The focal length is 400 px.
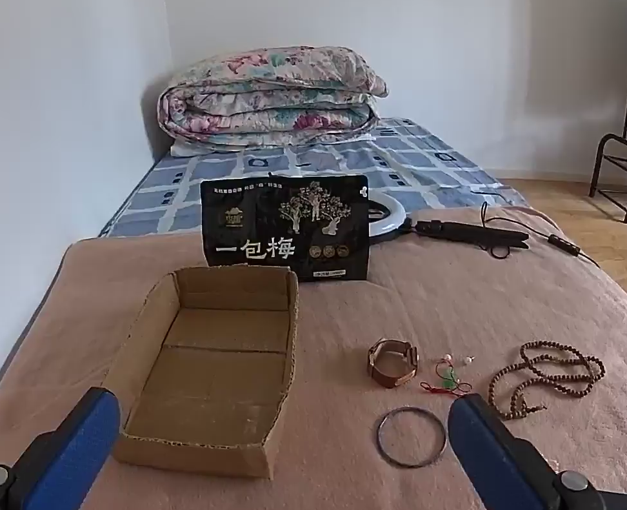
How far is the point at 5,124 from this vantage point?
44.7 cm

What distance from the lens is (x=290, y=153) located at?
1.21 meters

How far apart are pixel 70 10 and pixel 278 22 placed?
105.8 centimetres

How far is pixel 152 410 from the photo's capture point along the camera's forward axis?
1.200 feet

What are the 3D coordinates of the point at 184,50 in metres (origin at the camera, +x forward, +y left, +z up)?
(1.484, 0.530, 0.886)

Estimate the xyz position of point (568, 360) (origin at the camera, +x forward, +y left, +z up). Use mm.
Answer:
(410, -321, -124)

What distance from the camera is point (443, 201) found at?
0.86 meters

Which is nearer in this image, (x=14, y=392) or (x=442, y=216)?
(x=14, y=392)

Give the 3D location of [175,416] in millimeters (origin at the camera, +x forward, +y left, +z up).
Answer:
(362, 138, -162)

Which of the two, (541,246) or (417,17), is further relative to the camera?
(417,17)

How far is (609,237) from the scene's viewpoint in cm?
139.9

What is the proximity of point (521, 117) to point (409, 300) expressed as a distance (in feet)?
5.81

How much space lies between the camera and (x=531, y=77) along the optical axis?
1686mm

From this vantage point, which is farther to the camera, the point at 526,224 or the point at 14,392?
the point at 526,224

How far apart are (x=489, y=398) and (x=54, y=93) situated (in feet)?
2.77

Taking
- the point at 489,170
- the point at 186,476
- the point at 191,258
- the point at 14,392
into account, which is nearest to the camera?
the point at 186,476

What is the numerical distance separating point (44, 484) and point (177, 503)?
28.9cm

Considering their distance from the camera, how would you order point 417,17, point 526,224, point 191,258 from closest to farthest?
1. point 191,258
2. point 526,224
3. point 417,17

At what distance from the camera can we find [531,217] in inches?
30.39

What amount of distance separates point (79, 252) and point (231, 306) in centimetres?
34.8

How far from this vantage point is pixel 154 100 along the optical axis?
1.24m

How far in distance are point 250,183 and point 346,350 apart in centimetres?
26.0

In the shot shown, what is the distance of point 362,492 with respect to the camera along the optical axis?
29.9cm
